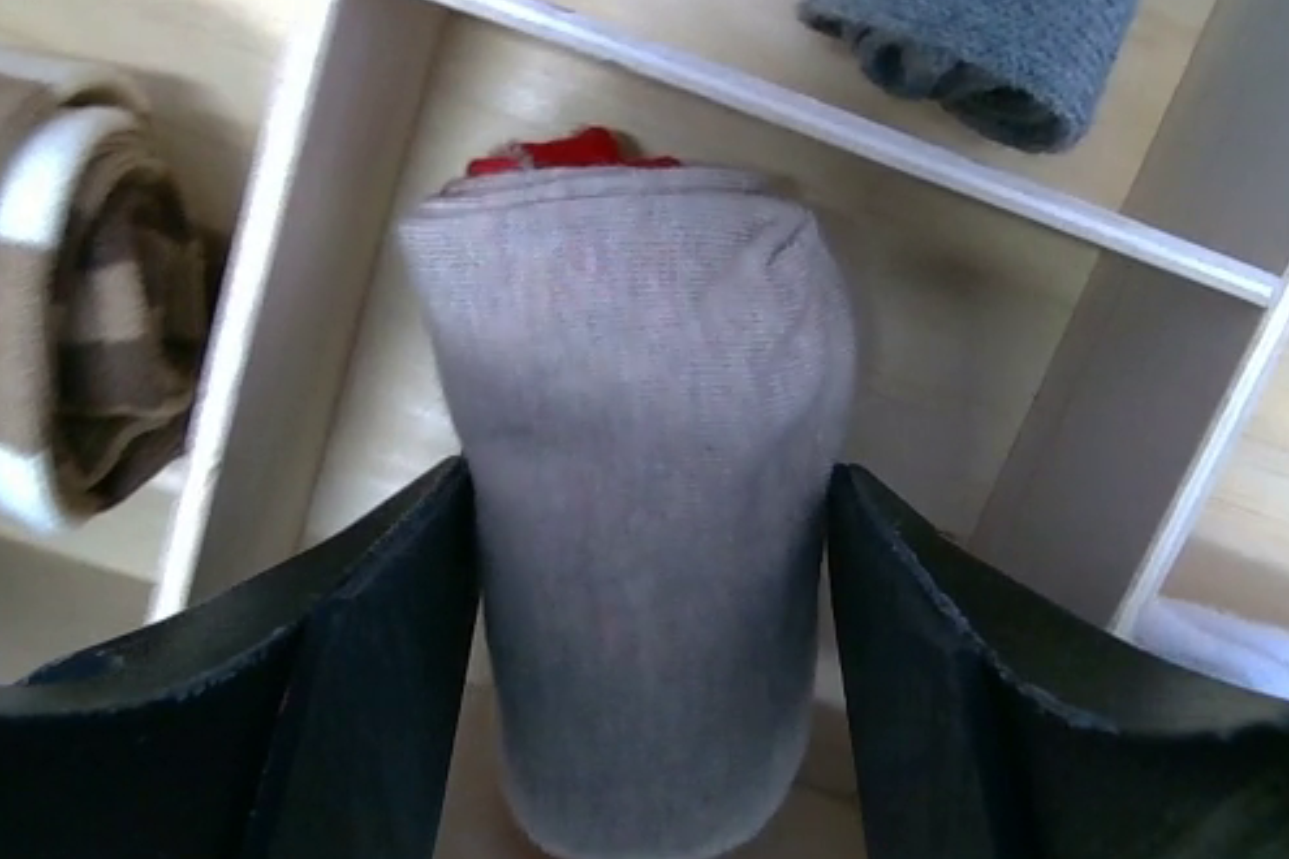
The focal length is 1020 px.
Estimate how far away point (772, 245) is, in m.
0.122
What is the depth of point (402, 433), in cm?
16.3
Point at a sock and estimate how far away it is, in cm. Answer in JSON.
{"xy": [644, 342], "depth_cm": 12.0}
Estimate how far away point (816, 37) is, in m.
0.147
